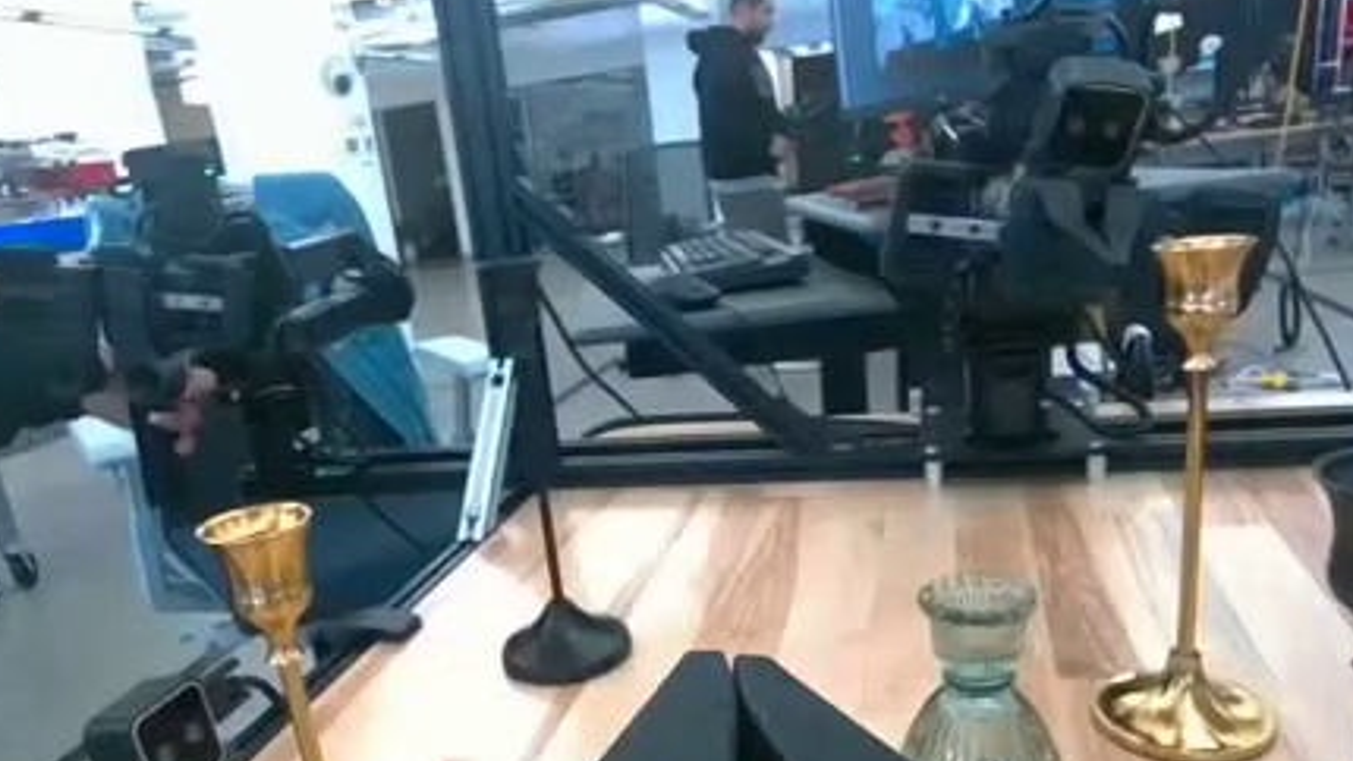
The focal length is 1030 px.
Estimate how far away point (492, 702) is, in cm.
51.1
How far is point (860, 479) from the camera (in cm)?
76.0
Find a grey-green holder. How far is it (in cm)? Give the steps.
Location: (986, 721)
Opposite edges: (908, 736), (1038, 710)
Size in the image = sqrt((1038 - 908)^2 + (736 - 710)^2) = 133 px
Real size ≈ 4.6 cm
Distance from the camera = focal length * real size / size in the image = 1030 * 4.6 / 133 = 35.6 cm
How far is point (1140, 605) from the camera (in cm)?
52.5
